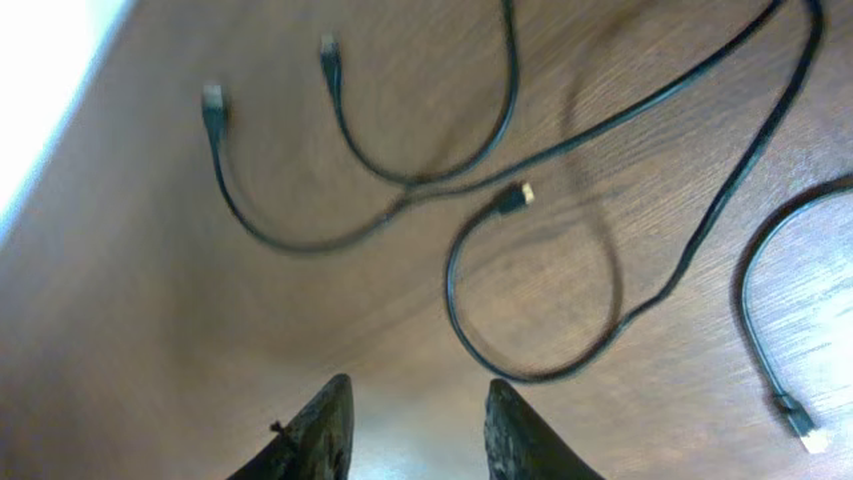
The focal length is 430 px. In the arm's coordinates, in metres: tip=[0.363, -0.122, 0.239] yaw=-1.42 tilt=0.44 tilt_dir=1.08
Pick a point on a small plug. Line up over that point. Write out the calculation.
Small plug: at (809, 434)
Where the gripper would land: (541, 233)
Error right in the image ≈ 0.178 m
Error up in the image ≈ -0.122 m
Image right, in the arm's axes = (cos(yaw), sin(yaw)) = (cos(-1.42), sin(-1.42)) = (0.150, -0.989)
Image up, in the arm's axes = (-sin(yaw), cos(yaw)) = (0.989, 0.150)
Move = error right × image right + error up × image up = 0.178 × (0.150, -0.989) + (-0.122) × (0.989, 0.150) = (-0.094, -0.194) m
Goal = tip + move = (0.363, -0.122) + (-0.094, -0.194) = (0.269, -0.316) m
Length of the move = √((-0.094)² + (-0.194)²) = 0.216 m
Lined up before the move (within 0.02 m)? 0.216 ≥ 0.02, so no
